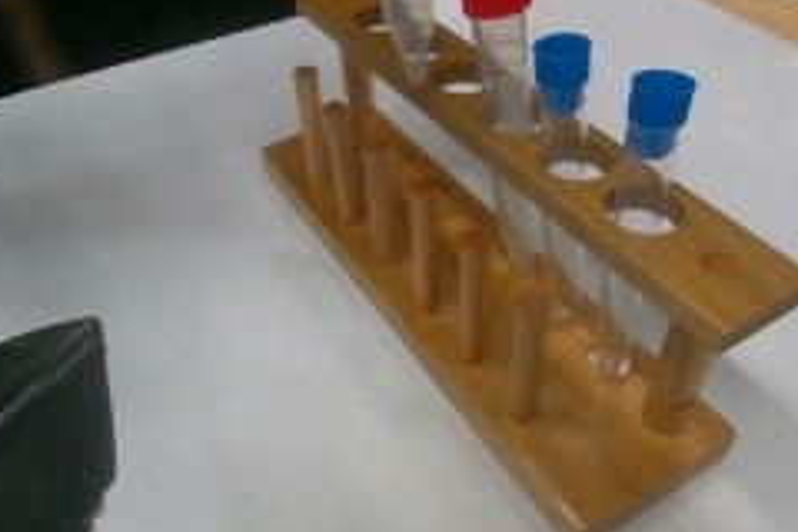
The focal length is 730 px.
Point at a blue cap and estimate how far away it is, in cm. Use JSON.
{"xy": [563, 48], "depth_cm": 20.3}
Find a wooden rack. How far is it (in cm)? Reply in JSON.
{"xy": [603, 443], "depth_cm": 23.7}
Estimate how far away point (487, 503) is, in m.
0.24
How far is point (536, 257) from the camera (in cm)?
28.7
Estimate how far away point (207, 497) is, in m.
0.25
